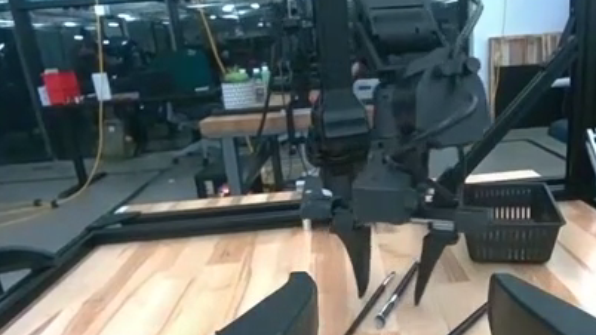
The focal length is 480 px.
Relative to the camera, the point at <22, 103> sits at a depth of 4.60 m.
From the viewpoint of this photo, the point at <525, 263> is 0.50 m away.
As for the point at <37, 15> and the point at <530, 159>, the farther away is the point at <37, 15>.
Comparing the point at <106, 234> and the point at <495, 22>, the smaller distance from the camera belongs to the point at <106, 234>.
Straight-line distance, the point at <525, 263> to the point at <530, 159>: 3.08 m.
